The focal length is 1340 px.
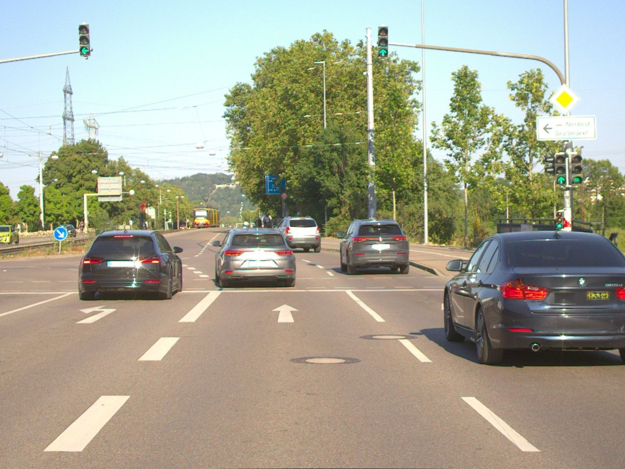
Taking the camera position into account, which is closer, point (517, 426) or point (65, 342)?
point (517, 426)

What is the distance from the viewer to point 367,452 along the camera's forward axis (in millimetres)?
8990

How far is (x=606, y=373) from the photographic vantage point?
45.0ft

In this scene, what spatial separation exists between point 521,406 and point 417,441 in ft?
7.50

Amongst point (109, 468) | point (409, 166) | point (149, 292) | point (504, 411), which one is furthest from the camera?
point (409, 166)

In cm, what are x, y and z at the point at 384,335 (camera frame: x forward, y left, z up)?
(1847, -99, -138)

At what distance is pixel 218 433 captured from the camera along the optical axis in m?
9.86

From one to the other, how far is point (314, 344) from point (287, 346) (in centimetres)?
41

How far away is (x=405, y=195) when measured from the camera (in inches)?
2945

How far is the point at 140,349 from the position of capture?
16.3 metres

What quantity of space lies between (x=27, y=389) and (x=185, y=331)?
6414mm

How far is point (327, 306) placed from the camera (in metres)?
25.3

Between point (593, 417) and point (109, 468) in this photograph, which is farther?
point (593, 417)

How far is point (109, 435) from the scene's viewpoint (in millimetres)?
9720

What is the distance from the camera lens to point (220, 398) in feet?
39.0

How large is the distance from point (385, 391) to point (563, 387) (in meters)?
1.70

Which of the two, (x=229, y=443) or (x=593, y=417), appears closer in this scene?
(x=229, y=443)

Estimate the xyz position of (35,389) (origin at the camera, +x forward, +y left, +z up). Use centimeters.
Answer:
(1246, 257, -142)

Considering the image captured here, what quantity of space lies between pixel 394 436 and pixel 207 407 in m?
2.25

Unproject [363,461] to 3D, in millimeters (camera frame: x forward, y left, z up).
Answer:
(8681, -332, -1462)

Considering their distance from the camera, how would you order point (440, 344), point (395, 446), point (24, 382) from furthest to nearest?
point (440, 344)
point (24, 382)
point (395, 446)

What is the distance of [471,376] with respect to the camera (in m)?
13.6

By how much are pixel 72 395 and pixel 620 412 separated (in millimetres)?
4824
